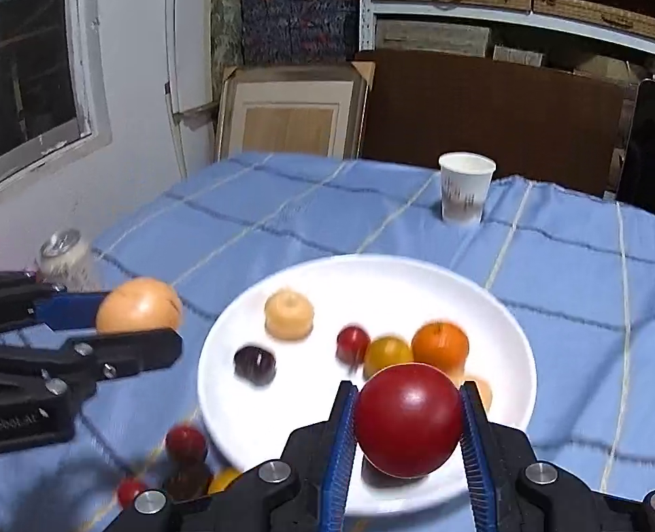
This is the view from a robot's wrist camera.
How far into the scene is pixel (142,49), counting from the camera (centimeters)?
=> 129.2 cm.
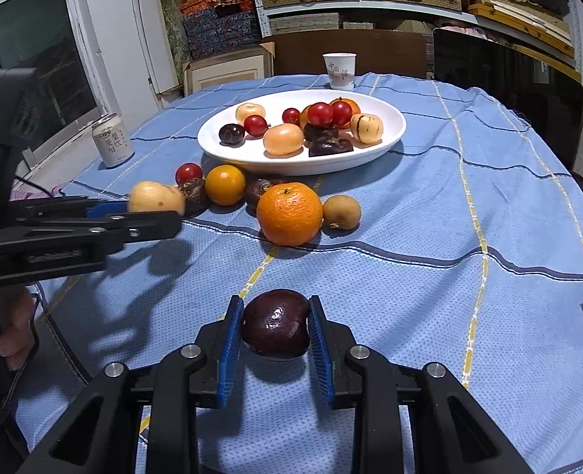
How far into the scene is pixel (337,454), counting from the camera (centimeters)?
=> 8.6 cm.
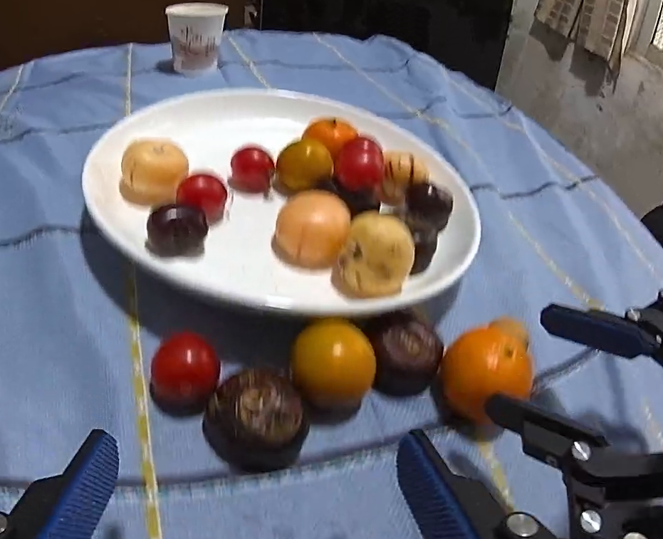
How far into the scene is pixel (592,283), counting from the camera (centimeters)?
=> 30.9 cm.
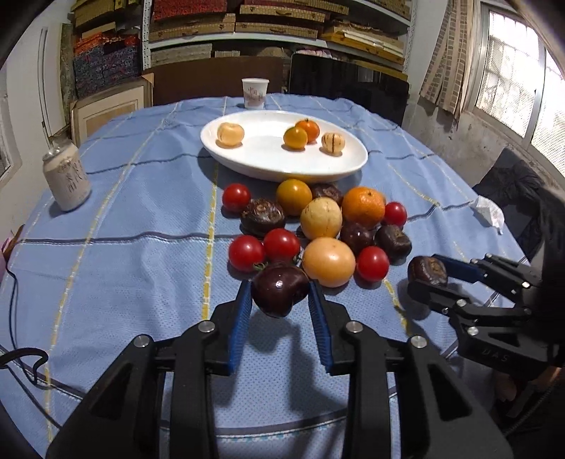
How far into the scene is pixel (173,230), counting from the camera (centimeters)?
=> 19.8 cm.
